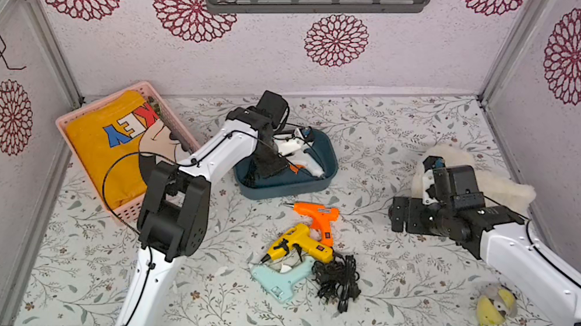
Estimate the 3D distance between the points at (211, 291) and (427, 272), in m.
0.46
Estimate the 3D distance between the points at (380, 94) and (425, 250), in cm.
49.5
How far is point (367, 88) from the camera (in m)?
1.28
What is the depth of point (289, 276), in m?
0.89
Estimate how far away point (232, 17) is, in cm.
109.5
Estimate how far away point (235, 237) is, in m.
0.97
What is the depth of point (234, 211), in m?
1.01
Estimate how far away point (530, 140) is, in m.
1.09
